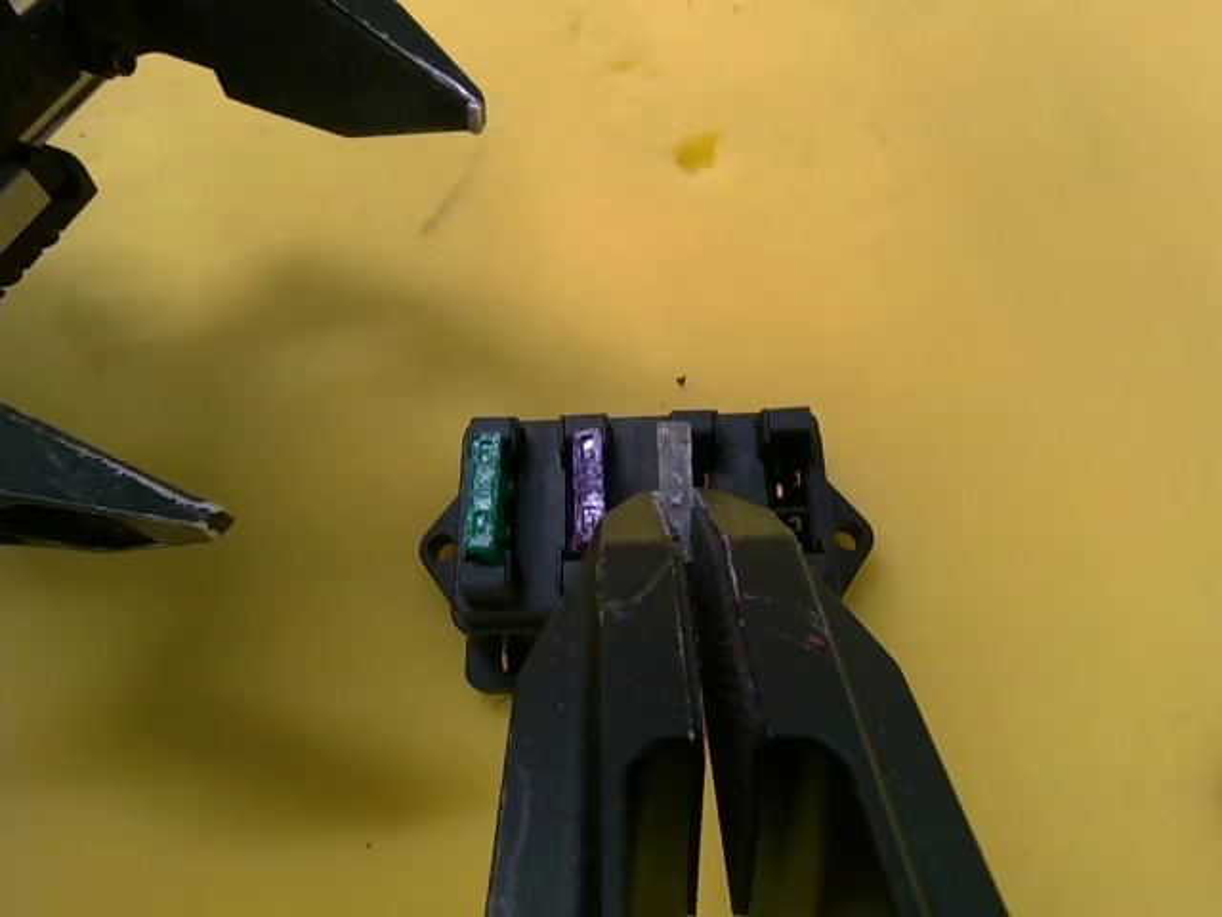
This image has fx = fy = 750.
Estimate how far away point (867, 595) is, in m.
0.14
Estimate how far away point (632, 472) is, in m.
0.13
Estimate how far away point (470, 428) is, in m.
0.13
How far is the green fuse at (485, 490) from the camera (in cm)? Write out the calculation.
Real size ≈ 2.1 cm
Edges: (482, 560), (488, 434)
Apparent size = √((488 - 482)² + (560 - 434)²) = 126 px
Depth = focal length × real size / apparent size = 750 × 2.1 / 126 = 12.5 cm
